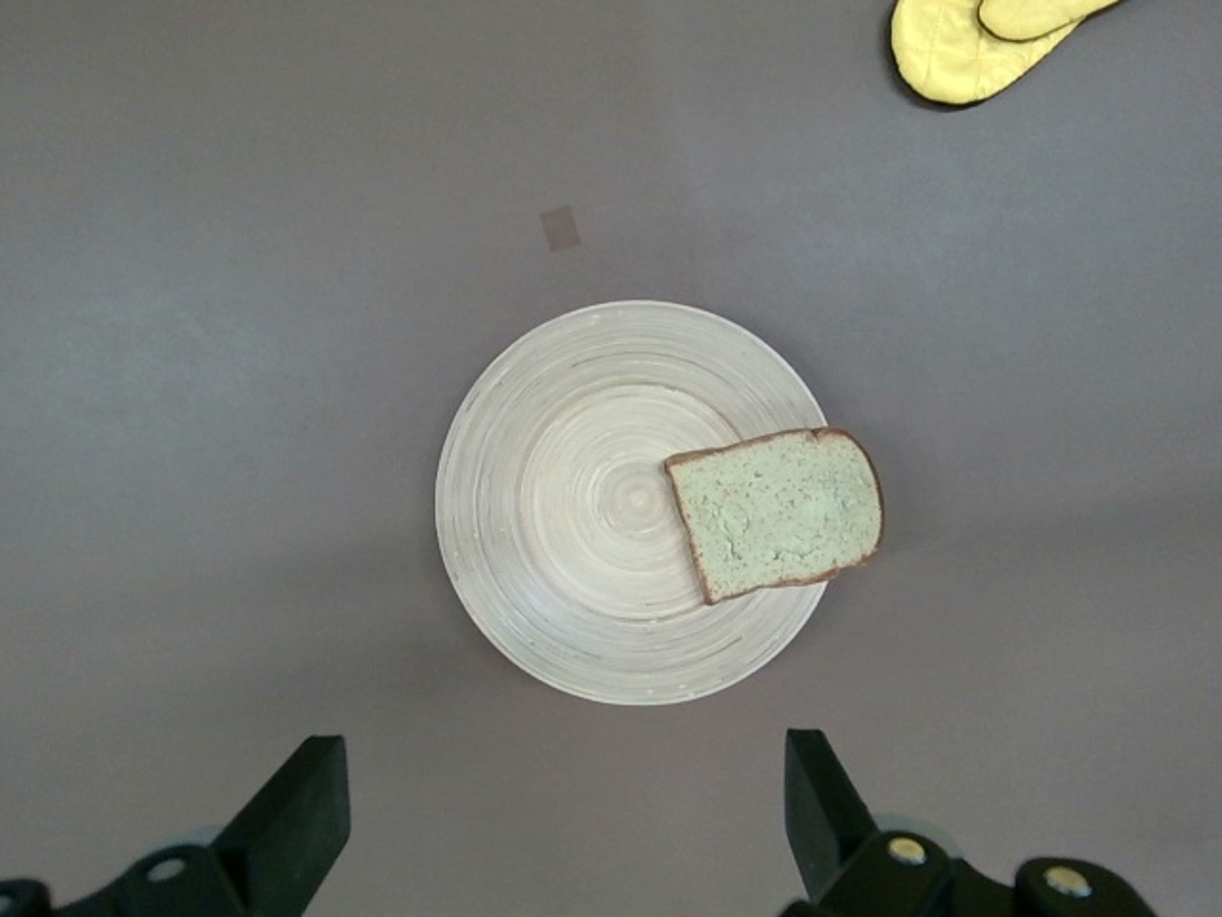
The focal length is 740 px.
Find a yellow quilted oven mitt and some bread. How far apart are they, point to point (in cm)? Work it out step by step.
Yellow quilted oven mitt: at (951, 62), depth ≈ 51.9 cm
Bread: at (778, 507), depth ≈ 52.8 cm
Difference across the image ≈ 33.8 cm
Depth difference = 52.8 - 51.9 = 0.9 cm
Straight-line distance = √(difference across the image² + depth difference²) = √(33.8² + 0.9²) = 33.8 cm
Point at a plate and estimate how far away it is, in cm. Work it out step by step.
Position in the image: (562, 539)
Opposite edges: (630, 302), (630, 703)
Size in pixels = 703 - 302 = 401 px
True size ≈ 30.0 cm
Depth = focal length × true size / size in pixels = 740 × 30.0 / 401 = 55.4 cm
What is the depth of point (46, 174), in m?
0.565
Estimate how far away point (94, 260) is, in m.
0.572
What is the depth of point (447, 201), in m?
0.558
